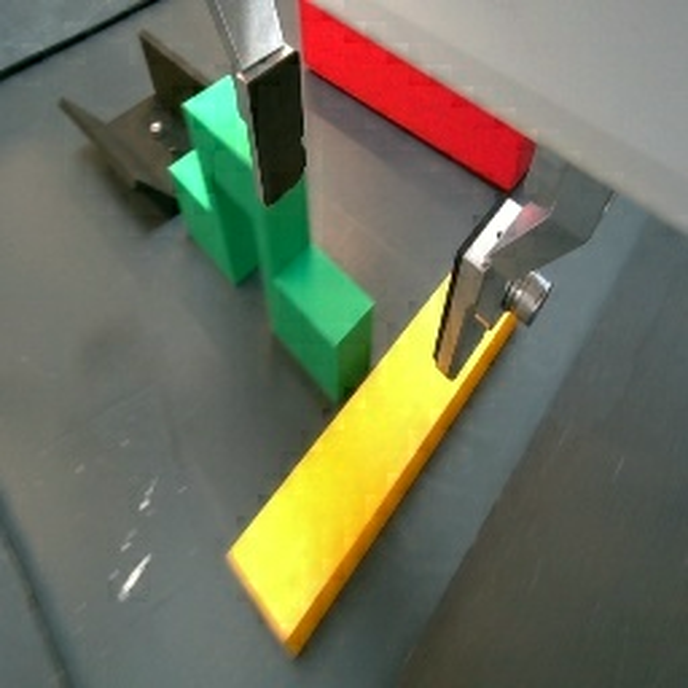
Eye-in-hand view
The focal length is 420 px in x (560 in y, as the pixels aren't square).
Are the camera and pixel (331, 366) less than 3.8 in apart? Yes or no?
No.

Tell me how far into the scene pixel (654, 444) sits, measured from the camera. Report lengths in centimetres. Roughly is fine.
Approx. 18 cm.

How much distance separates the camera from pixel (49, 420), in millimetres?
Approx. 249 mm.

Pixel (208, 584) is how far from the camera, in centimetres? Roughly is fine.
Approx. 21 cm.

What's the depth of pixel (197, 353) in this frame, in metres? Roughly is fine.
Approx. 0.27 m.

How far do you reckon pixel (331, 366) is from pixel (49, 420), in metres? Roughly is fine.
Approx. 0.17 m.

